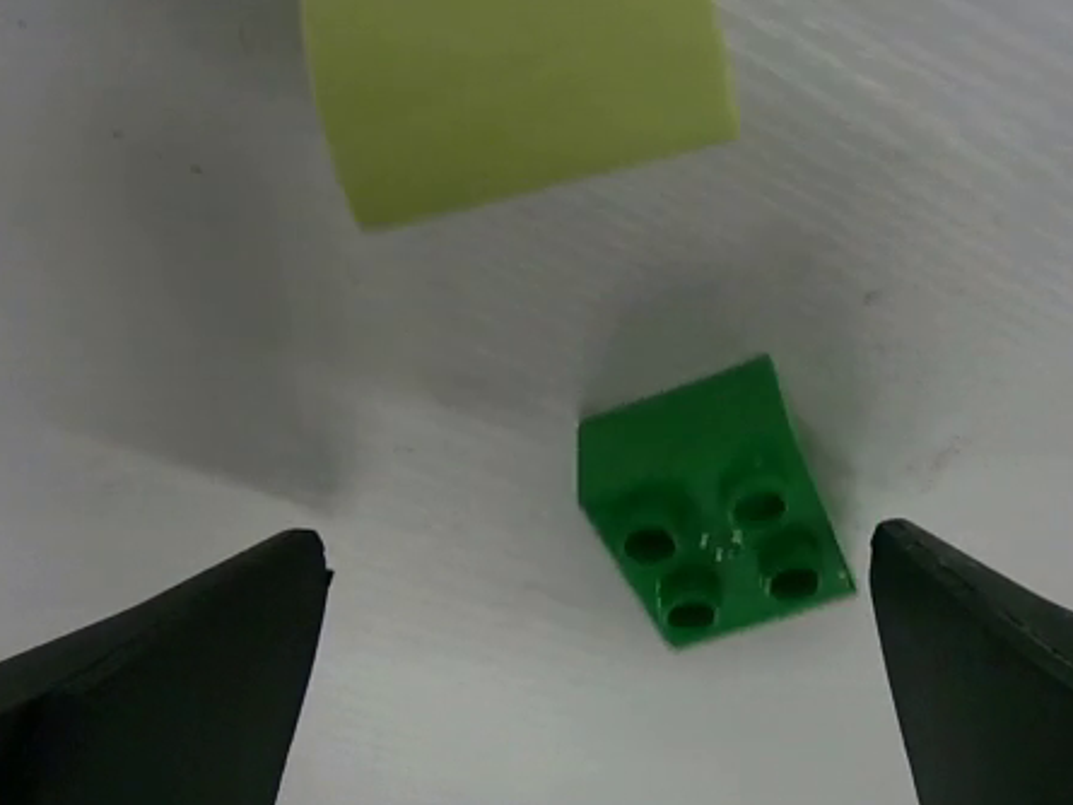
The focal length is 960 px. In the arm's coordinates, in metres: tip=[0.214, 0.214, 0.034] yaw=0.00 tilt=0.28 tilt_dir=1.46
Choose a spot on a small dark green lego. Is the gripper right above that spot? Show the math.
Small dark green lego: at (714, 502)
Where the gripper would land: (595, 500)
Gap right in the picture ≈ 0.018 m
Gap up in the picture ≈ 0.016 m
Picture right, in the arm's axes = (cos(yaw), sin(yaw)) = (cos(0.00), sin(0.00)) = (1.000, 0.000)
Picture up, in the arm's axes = (-sin(yaw), cos(yaw)) = (0.000, 1.000)
Move = gap right × picture right + gap up × picture up = 0.018 × (1.000, 0.000) + 0.016 × (0.000, 1.000) = (0.018, 0.016) m
New position = tip + move = (0.214, 0.214) + (0.018, 0.016) = (0.232, 0.230) m
Distance to move = √(0.018² + 0.016²) = 0.024 m
Lined up (within 0.02 m)? 0.024 ≥ 0.02, so no
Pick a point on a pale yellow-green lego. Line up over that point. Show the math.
Pale yellow-green lego: at (514, 68)
Where the gripper would land: (595, 500)
Gap right in the picture ≈ -0.003 m
Gap up in the picture ≈ 0.082 m
Picture right, in the arm's axes = (cos(yaw), sin(yaw)) = (cos(0.00), sin(0.00)) = (1.000, 0.000)
Picture up, in the arm's axes = (-sin(yaw), cos(yaw)) = (0.000, 1.000)
Move = gap right × picture right + gap up × picture up = -0.003 × (1.000, 0.000) + 0.082 × (0.000, 1.000) = (-0.003, 0.082) m
New position = tip + move = (0.214, 0.214) + (-0.003, 0.082) = (0.211, 0.296) m
Distance to move = √((-0.003)² + 0.082²) = 0.082 m
Lined up before moving (within 0.02 m)? 0.082 ≥ 0.02, so no
